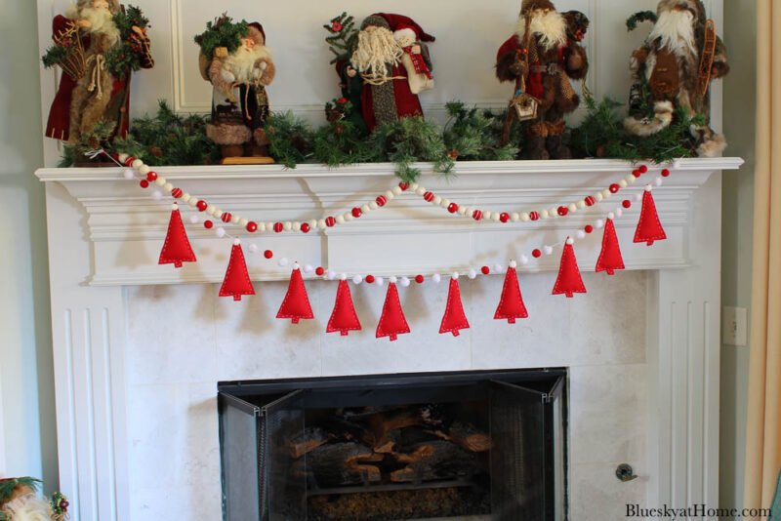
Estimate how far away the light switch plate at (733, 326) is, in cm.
173.6
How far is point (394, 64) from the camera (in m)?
1.521
